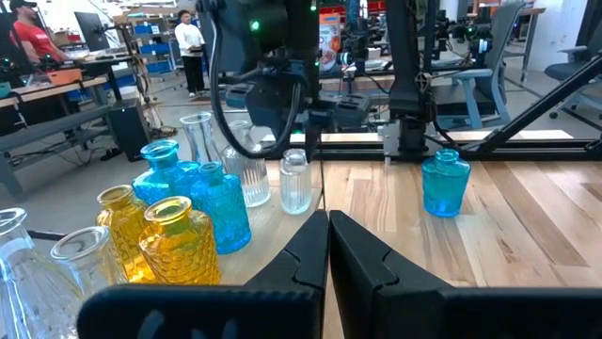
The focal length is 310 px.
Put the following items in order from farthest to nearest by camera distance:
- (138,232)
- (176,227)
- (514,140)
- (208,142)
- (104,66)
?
(104,66) → (514,140) → (208,142) → (138,232) → (176,227)

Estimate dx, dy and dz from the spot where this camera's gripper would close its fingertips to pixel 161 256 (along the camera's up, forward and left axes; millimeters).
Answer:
(-62, 184, 147)

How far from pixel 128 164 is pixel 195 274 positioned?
3.341 meters

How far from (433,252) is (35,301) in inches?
16.64

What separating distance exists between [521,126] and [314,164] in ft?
1.388

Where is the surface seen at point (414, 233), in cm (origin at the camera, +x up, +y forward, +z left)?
(-8.9, 45.0, -16.5)

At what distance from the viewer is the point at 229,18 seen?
25.8cm

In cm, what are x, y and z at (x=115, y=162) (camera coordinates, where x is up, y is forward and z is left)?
(10.9, 325.9, 202.1)

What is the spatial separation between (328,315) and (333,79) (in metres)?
1.540

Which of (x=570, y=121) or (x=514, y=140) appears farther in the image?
(x=570, y=121)

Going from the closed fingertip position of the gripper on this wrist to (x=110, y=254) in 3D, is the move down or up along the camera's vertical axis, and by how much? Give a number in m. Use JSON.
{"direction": "down", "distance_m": 0.044}

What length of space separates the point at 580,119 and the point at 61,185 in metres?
5.082

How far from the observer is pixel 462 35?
1.676 meters

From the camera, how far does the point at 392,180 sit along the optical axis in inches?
23.57

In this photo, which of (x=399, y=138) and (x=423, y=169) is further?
(x=399, y=138)

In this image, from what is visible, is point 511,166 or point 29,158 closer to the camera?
point 511,166

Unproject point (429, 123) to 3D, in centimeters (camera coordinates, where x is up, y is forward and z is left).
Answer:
(10.6, 66.2, -27.5)

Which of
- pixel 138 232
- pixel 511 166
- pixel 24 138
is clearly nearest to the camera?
pixel 138 232

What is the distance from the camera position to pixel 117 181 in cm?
283.3

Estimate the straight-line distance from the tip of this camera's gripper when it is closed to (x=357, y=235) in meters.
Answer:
0.027

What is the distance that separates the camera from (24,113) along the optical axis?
117.08 inches

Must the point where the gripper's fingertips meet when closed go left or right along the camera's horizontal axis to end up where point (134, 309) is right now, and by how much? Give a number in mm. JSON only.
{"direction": "left", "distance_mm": 29}

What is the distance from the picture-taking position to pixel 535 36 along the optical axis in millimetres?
4185

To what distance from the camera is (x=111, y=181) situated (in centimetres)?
284.4

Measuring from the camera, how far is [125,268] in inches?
12.61

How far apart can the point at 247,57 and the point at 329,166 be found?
17.04 inches

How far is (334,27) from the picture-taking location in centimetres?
171.3
